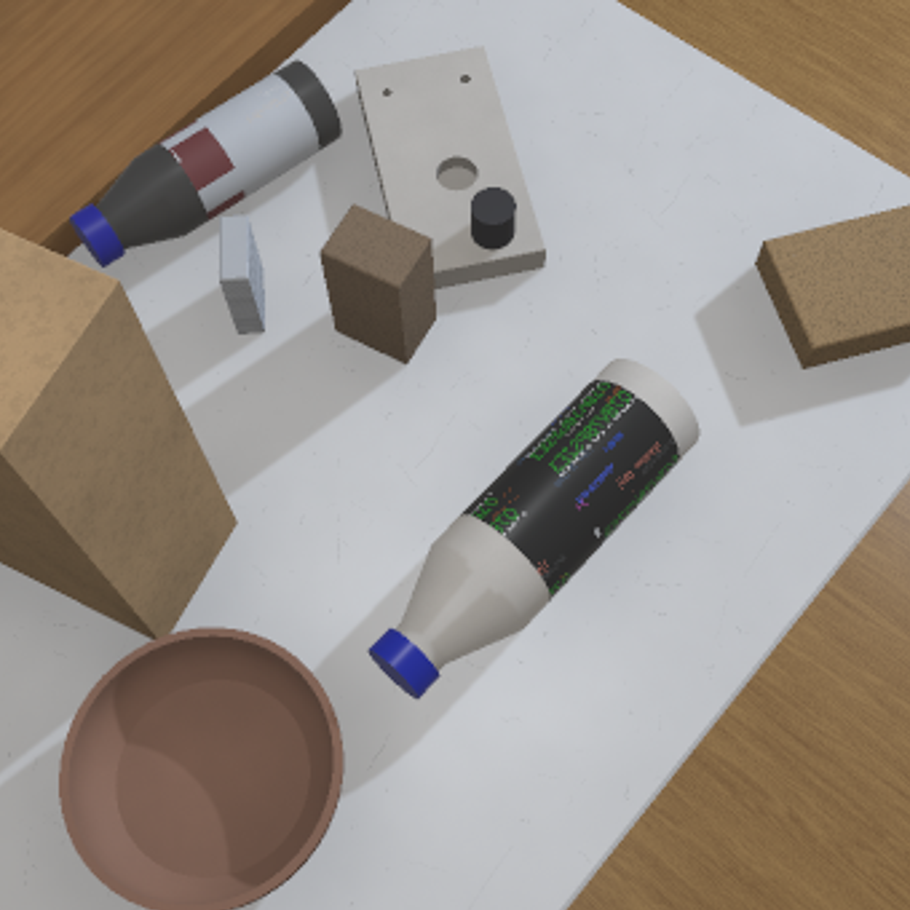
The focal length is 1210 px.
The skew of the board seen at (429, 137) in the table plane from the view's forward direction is 10°.
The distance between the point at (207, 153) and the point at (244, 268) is 7.8 centimeters.
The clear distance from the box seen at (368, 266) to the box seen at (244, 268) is 3.6 centimeters.
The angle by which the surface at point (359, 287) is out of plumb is 0°.
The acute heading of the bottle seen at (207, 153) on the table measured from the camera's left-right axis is 38°.
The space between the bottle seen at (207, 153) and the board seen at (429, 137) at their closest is 1.5 centimeters.
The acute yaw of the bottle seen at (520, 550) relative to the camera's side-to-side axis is 48°.
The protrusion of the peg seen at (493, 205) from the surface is 2.1 centimeters.
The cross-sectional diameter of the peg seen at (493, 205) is 2.3 centimeters.
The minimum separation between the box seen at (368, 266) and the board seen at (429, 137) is 0.5 centimeters.
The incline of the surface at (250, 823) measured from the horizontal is 0°.
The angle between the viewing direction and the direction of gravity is 25°.
